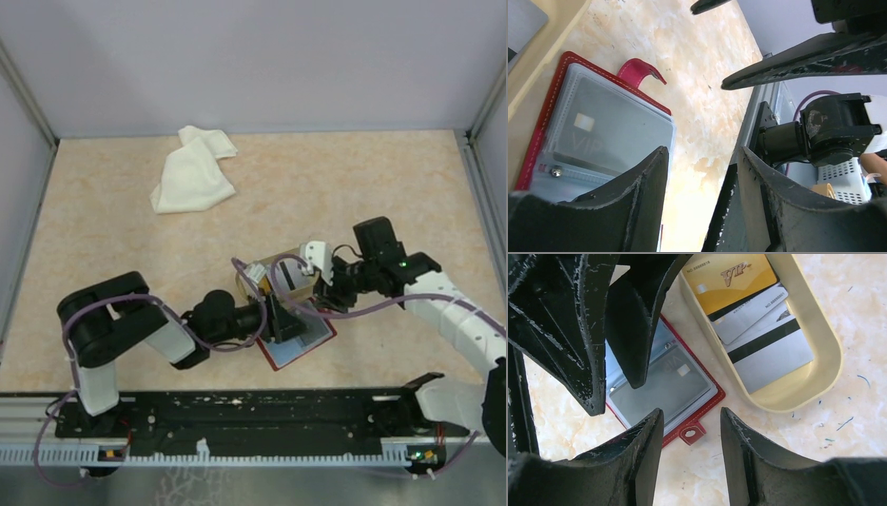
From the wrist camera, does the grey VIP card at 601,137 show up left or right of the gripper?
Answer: Left
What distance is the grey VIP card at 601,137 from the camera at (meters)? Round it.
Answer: Roughly 0.15 m
